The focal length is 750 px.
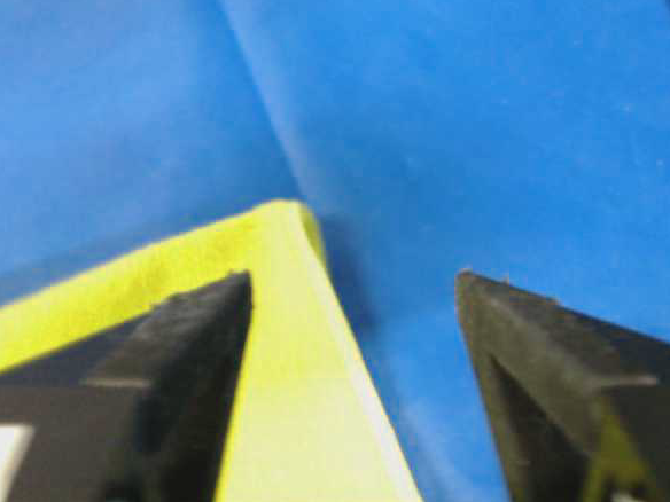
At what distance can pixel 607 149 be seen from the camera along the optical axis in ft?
0.97

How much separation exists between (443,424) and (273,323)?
0.229ft

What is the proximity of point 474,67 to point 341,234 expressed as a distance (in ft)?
0.29

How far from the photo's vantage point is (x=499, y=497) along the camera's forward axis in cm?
25.7

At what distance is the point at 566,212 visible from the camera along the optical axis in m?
0.29

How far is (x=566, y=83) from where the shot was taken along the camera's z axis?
0.30 m

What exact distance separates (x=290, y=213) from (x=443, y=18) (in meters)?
0.10

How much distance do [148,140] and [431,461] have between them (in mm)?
156

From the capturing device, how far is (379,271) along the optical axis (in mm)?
275

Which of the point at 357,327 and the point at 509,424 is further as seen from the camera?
the point at 357,327

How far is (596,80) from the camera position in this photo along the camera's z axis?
0.997ft

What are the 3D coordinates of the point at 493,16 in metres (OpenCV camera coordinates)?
(0.065, -0.096, 0.307)

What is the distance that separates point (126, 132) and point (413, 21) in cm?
12.2

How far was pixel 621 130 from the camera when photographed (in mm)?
299

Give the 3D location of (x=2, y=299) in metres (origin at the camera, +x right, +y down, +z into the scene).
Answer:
(-0.116, 0.017, 0.260)

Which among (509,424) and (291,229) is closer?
(509,424)

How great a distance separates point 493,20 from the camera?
0.31 metres

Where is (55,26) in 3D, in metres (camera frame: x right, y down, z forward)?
(-0.107, -0.086, 0.288)

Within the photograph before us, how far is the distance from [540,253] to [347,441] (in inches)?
4.00

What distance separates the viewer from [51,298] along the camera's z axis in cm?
26.2

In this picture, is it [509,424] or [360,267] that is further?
[360,267]
